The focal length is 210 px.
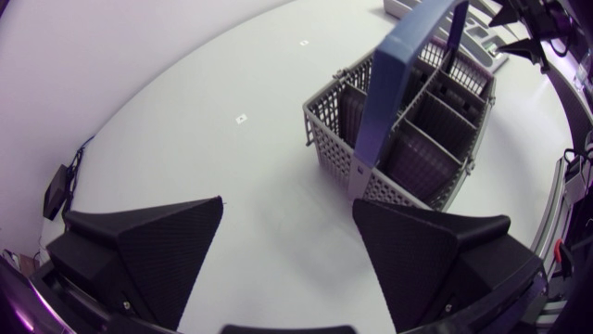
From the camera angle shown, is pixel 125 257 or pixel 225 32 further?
pixel 225 32

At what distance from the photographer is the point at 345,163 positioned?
0.636 ft

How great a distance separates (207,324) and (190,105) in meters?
0.409

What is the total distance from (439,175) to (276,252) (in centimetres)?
20.4

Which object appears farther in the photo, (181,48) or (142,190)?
(181,48)

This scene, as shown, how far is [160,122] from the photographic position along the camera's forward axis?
1.346 ft

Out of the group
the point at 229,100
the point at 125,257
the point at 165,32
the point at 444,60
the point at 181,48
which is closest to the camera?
the point at 125,257

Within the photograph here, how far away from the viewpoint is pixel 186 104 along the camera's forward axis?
0.416 meters

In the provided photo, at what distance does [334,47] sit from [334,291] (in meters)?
0.434

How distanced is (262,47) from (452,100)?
41.3cm

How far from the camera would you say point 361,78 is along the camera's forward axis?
21.7 centimetres

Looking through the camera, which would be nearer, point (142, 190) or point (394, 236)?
point (394, 236)

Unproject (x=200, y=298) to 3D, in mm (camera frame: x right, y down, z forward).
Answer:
(-121, 204, 222)

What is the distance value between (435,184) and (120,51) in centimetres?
73.9

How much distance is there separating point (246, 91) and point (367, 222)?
350mm

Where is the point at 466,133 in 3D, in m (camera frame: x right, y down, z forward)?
(0.188, -0.019, 0.162)

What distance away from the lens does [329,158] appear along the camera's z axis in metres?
0.221

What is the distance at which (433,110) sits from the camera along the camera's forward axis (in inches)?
7.38

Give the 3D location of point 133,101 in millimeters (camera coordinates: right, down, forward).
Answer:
(-469, -151, 502)

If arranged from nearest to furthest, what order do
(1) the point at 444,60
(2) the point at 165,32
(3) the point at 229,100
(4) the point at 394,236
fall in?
(4) the point at 394,236 → (1) the point at 444,60 → (3) the point at 229,100 → (2) the point at 165,32

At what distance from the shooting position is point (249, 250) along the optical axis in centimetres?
24.7

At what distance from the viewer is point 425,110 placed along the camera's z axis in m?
0.196

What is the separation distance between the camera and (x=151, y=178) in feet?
1.115
